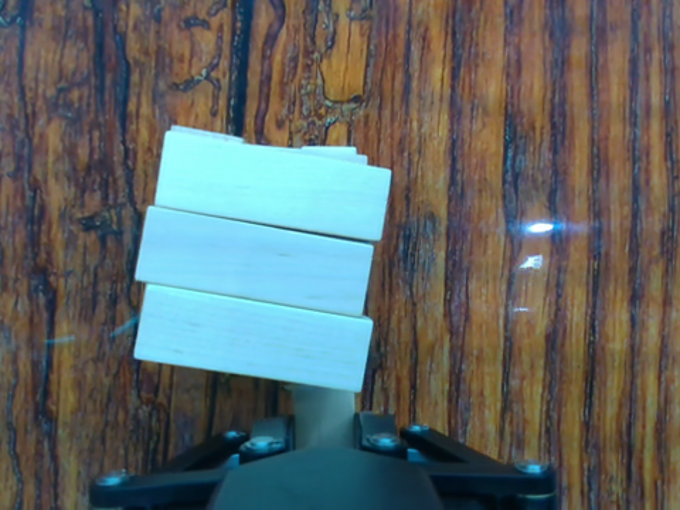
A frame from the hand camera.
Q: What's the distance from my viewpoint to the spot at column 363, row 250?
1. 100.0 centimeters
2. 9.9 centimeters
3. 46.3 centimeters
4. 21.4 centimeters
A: 4.
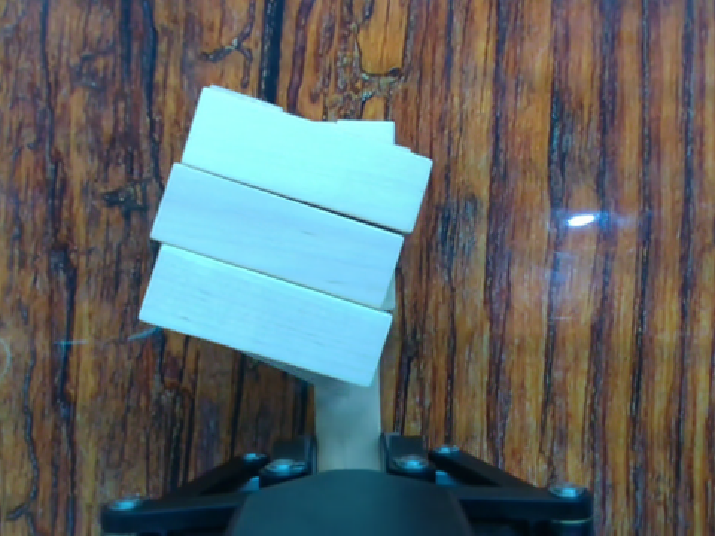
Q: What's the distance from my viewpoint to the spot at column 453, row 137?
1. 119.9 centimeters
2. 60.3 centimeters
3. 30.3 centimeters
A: 3.
